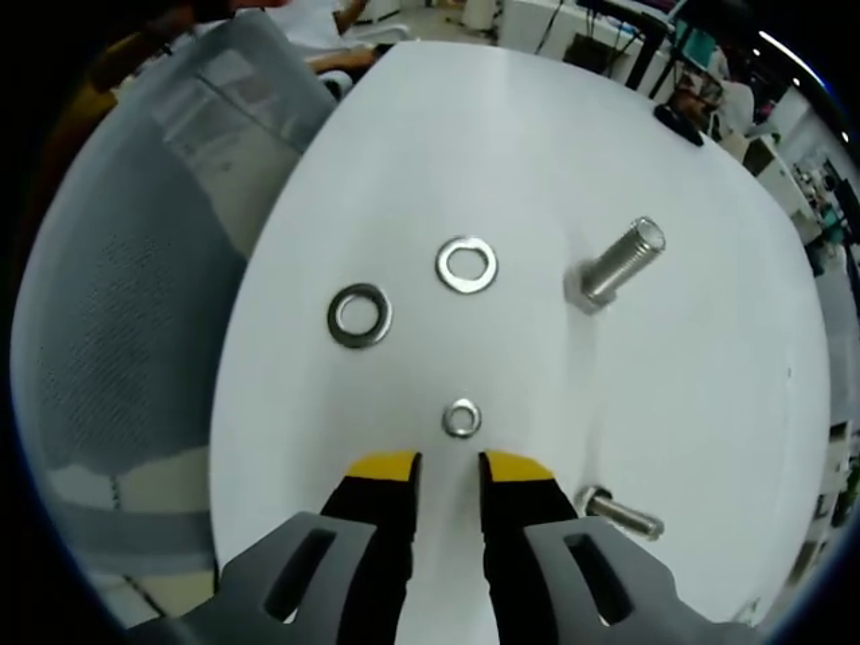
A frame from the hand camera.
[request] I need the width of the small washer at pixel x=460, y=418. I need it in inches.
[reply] 0.8
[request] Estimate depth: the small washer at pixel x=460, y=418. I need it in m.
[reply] 0.134
